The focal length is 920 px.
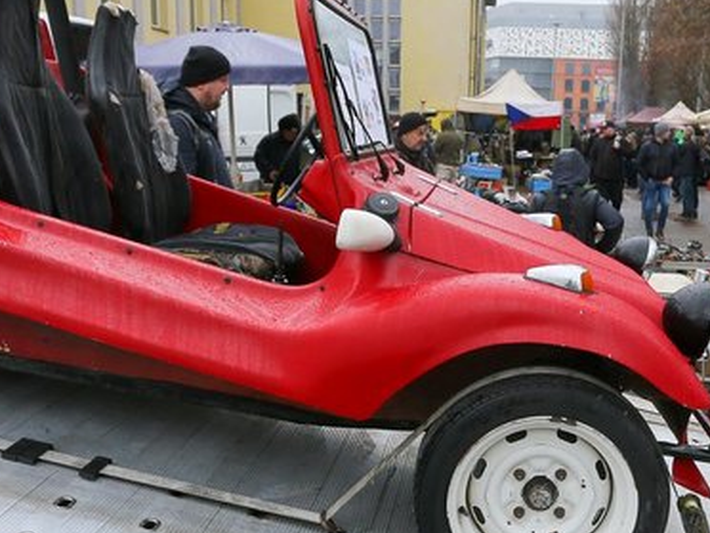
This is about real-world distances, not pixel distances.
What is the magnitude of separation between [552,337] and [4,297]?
154 centimetres

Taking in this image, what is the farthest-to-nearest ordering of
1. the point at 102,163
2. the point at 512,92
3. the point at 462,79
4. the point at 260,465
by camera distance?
the point at 462,79 → the point at 512,92 → the point at 102,163 → the point at 260,465

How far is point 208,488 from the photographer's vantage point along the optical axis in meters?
2.82

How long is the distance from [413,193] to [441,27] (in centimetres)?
3604

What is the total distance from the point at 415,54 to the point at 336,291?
3671 cm

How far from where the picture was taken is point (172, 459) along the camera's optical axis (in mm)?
3007

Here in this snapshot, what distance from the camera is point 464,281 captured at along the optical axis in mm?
2499

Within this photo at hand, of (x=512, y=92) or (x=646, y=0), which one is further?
(x=646, y=0)

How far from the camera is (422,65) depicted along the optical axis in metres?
38.2

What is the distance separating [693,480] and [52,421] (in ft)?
6.78

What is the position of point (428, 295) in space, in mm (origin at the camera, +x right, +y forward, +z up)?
(205, 2497, -82)

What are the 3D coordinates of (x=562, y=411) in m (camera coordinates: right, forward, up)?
(0.55, 2.38, -0.39)

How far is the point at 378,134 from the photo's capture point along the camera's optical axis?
135 inches

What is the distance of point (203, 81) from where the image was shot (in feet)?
17.1

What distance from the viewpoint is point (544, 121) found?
859 inches

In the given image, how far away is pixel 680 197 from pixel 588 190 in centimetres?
1354

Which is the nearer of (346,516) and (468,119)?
(346,516)

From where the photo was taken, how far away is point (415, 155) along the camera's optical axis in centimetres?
847

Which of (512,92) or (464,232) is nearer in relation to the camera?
(464,232)

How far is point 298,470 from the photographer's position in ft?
10.2

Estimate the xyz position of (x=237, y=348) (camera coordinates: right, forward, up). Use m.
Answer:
(-0.32, 2.62, -0.24)

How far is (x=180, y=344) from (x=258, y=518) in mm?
564

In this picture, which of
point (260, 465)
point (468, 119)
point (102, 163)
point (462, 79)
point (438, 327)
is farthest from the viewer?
point (462, 79)
